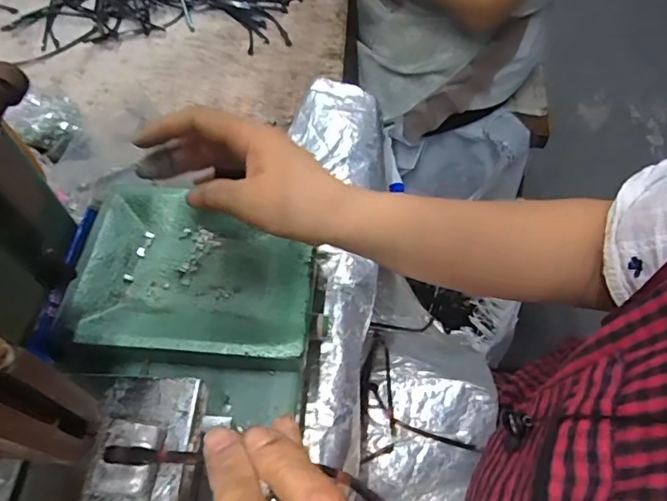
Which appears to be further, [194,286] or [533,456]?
[194,286]

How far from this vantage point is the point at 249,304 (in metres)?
0.391

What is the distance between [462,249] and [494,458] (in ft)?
0.475

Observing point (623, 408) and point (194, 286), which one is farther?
point (194, 286)

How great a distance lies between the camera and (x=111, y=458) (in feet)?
0.683

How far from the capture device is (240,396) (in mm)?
368

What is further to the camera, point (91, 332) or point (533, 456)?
point (91, 332)

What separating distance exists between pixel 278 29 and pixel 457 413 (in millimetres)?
537

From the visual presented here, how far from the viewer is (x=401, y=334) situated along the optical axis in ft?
2.232

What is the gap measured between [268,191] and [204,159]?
0.076m

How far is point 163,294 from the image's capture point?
1.298 feet

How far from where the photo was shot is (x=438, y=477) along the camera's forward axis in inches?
17.65

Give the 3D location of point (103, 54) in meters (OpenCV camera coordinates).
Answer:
(-0.302, -0.257, 0.651)

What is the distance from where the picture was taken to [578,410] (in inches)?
10.79

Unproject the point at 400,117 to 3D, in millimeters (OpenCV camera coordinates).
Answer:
(119, -236, 882)

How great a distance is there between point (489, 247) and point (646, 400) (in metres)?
0.133

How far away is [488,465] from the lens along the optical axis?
34.3cm

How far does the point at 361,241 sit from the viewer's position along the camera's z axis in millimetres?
327

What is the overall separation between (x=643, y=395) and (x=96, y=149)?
550 millimetres

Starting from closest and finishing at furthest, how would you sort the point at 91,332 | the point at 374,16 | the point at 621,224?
the point at 621,224, the point at 91,332, the point at 374,16

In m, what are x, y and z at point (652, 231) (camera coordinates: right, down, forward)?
(0.192, -0.012, 0.299)

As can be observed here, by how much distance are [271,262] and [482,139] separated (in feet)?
2.203

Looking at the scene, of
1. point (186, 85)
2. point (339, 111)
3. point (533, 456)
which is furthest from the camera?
point (186, 85)
